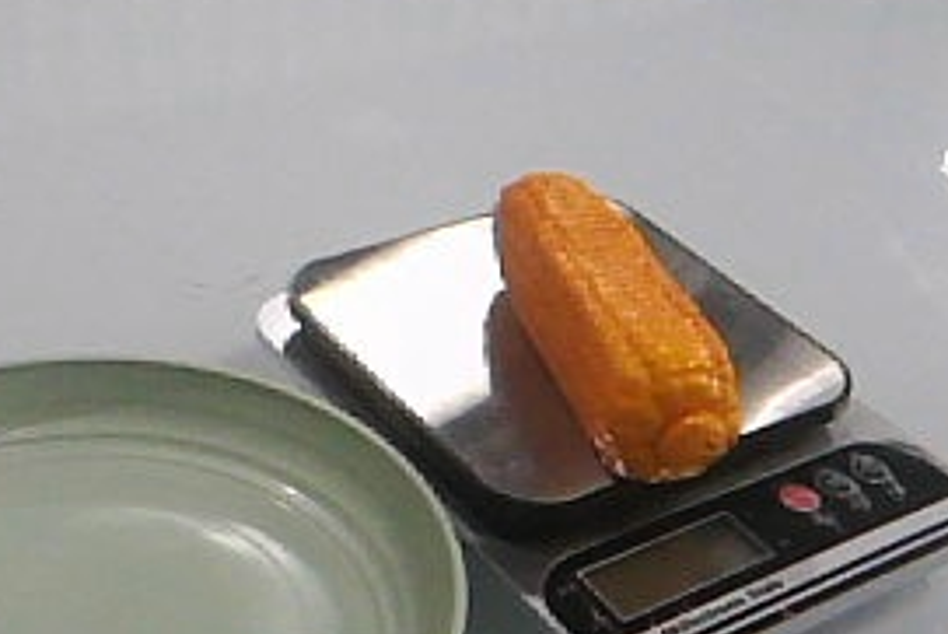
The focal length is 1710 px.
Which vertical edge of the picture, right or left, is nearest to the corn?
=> right
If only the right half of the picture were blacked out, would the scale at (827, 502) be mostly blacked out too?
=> yes
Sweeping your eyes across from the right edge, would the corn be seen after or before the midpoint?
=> before
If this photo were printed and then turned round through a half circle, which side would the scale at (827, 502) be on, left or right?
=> left
